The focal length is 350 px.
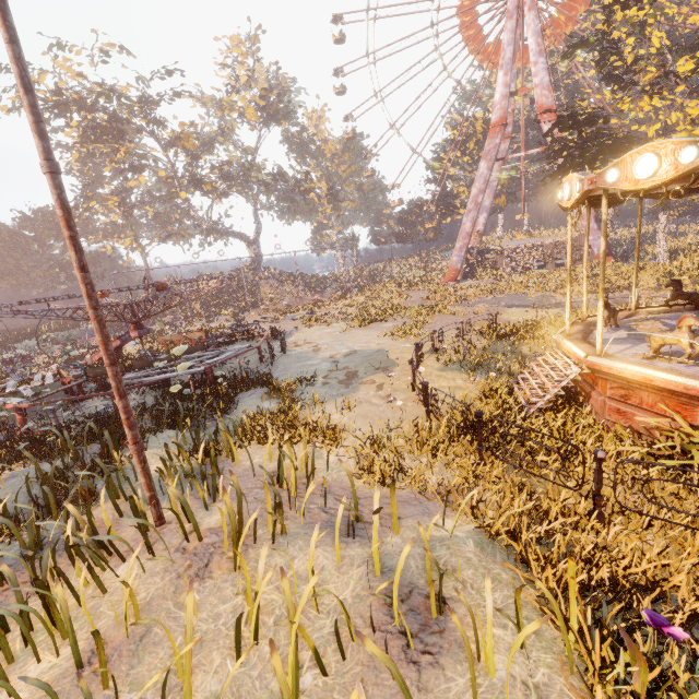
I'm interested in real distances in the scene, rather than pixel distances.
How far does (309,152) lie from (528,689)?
2908 inches

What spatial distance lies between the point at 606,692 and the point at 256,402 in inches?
406

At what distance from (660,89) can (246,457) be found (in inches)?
1333

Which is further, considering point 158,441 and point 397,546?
point 158,441

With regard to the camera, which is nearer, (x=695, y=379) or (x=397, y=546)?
(x=397, y=546)

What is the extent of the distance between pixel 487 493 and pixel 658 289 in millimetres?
24601

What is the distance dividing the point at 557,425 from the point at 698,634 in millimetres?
4243

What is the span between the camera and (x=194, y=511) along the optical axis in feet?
19.1

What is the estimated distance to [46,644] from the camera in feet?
12.9

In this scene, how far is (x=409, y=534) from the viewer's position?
4961mm

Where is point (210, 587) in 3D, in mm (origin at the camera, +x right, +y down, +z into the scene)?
(-1693, 2889, 4250)

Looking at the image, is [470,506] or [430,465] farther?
[430,465]

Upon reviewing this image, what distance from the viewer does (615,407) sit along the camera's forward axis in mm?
7410

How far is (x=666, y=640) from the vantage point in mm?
3238

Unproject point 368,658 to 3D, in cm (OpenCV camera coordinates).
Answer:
(19, 299, 338)

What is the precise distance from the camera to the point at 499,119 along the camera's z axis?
3528 centimetres

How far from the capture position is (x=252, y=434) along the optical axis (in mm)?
8977

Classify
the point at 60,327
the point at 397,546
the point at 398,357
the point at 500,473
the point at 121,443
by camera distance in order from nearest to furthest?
the point at 397,546
the point at 500,473
the point at 121,443
the point at 398,357
the point at 60,327

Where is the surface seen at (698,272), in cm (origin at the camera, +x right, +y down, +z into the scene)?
(2220, -490, 2223)

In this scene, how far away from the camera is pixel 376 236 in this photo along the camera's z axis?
74.2 m

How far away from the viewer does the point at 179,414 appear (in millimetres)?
11578

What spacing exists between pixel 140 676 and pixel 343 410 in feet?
23.1

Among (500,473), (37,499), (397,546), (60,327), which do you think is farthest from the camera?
(60,327)
